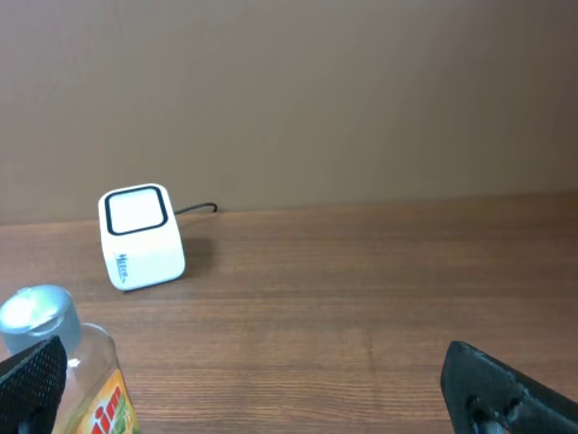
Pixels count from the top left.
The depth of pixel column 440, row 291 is 0.42 metres.
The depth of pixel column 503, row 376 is 0.08 metres.
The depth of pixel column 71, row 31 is 0.51 metres.
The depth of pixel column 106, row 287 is 0.45 metres.
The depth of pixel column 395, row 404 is 0.30 metres.
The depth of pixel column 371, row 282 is 0.44 metres.
